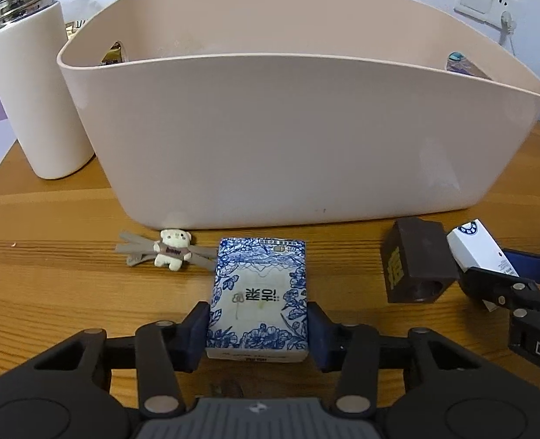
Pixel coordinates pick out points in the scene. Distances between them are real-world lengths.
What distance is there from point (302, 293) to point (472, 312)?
119mm

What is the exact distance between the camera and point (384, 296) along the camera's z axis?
0.580 ft

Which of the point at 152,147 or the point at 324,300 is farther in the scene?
the point at 324,300

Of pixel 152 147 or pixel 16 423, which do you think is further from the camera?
pixel 152 147

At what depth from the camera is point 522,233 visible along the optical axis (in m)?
0.218

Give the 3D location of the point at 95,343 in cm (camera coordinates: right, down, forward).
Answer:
(-5.1, 3.6, 8.0)

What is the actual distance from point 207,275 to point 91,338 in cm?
9.8

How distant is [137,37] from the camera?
0.225m

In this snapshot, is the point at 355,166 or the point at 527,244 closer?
the point at 355,166

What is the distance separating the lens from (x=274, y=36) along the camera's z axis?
27.2cm

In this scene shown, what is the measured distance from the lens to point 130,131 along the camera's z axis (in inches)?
4.90

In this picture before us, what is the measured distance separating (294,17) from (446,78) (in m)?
0.200

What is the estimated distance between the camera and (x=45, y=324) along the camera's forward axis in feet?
0.491

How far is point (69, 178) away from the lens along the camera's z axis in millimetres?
224

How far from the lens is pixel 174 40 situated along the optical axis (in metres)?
0.256

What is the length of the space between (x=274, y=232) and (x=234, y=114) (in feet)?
0.300

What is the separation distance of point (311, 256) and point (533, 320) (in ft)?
0.419

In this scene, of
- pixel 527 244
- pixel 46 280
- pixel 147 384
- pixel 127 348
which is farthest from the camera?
pixel 527 244

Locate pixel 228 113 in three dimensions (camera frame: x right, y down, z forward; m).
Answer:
(-0.016, -0.042, 0.123)

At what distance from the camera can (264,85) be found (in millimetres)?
113

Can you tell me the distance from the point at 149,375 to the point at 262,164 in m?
0.105

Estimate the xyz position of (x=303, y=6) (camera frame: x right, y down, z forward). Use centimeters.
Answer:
(3.2, -19.6, 25.4)

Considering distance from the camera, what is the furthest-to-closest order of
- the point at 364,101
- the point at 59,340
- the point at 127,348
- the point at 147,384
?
the point at 59,340 > the point at 364,101 > the point at 127,348 > the point at 147,384
